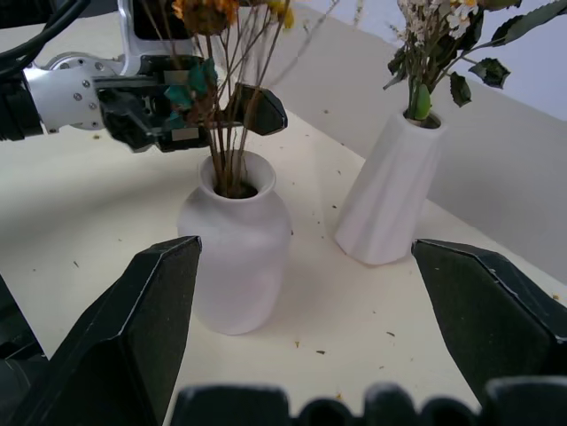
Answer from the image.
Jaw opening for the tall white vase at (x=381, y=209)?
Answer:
2.4 inches.
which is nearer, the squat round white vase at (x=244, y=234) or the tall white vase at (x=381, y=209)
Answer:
The squat round white vase.
